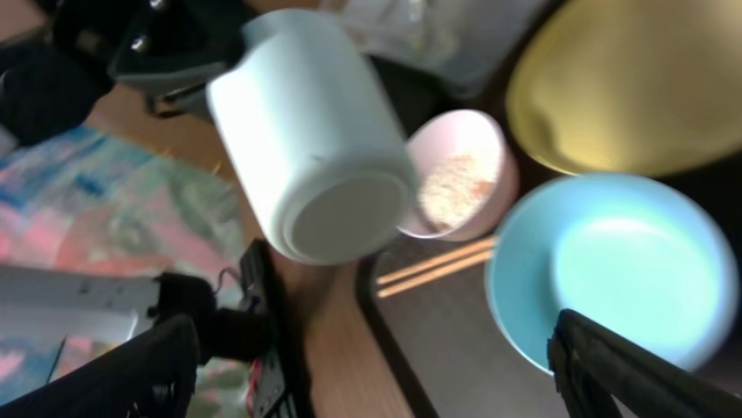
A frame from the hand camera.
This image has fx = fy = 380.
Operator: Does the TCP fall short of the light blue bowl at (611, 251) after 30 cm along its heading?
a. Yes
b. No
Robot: b
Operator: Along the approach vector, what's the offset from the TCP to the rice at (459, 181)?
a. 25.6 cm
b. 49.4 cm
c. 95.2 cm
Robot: a
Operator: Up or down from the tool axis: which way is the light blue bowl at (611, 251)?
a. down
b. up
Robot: a
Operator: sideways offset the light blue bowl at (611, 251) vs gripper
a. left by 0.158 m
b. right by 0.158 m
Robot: b
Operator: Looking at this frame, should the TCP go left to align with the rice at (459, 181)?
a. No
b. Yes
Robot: a
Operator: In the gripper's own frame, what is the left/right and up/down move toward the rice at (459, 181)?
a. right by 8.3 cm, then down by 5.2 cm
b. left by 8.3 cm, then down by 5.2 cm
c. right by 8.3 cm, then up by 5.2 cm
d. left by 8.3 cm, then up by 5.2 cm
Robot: a
